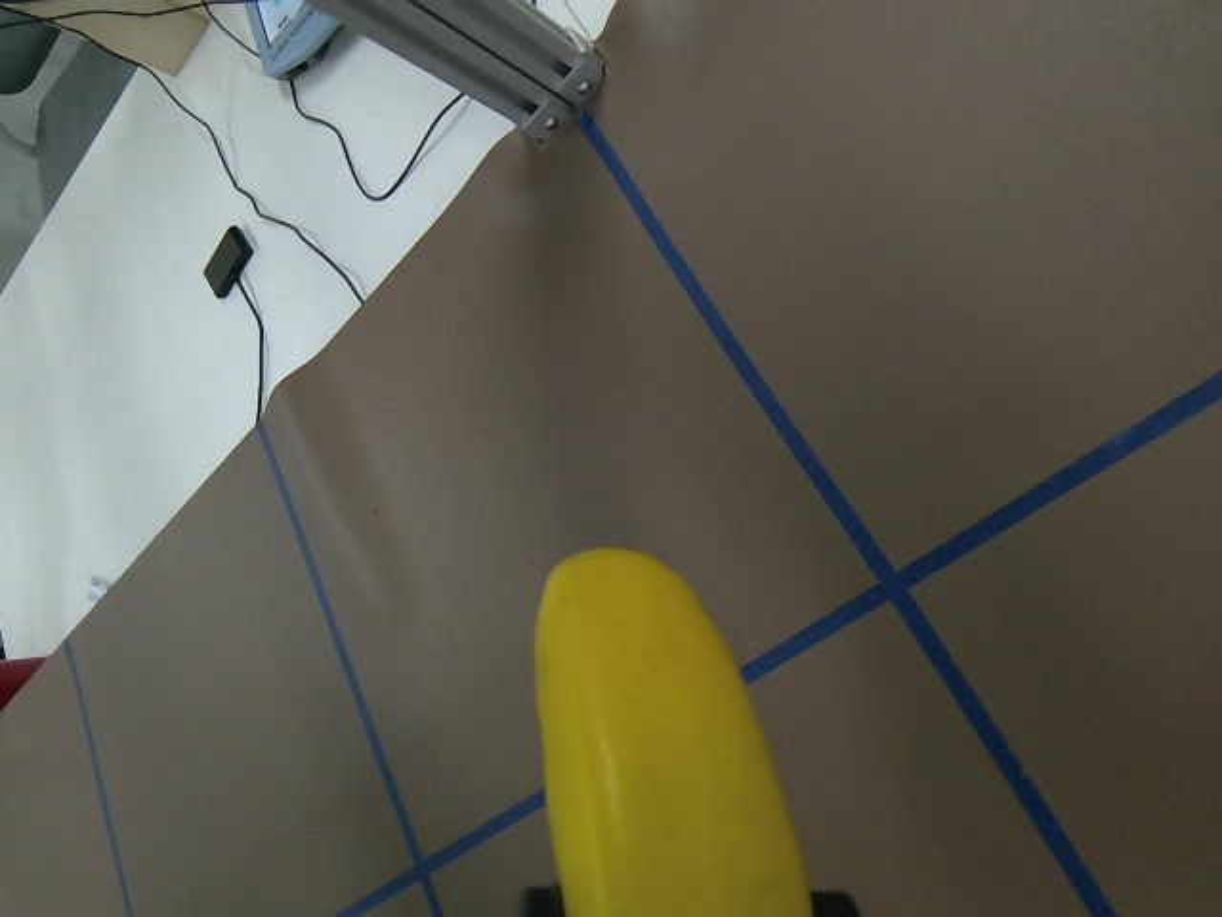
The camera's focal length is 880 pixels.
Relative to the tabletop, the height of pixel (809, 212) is 0.0 inches.
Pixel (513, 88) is 2.2 inches above the tabletop.
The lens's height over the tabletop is 17.9 inches.
